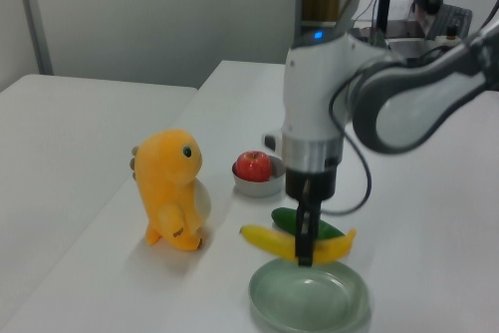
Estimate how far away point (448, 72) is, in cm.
70.9
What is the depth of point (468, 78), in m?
0.712
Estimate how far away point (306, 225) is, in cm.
89.1
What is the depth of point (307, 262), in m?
0.961
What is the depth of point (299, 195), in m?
0.894
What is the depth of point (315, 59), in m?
0.780
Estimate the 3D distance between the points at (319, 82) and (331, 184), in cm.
16.4
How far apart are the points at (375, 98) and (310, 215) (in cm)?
22.7
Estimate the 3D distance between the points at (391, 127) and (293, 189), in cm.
20.3
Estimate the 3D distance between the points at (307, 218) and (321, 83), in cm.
20.5
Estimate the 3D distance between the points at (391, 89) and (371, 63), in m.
0.091
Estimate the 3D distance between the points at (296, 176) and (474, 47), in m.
0.285
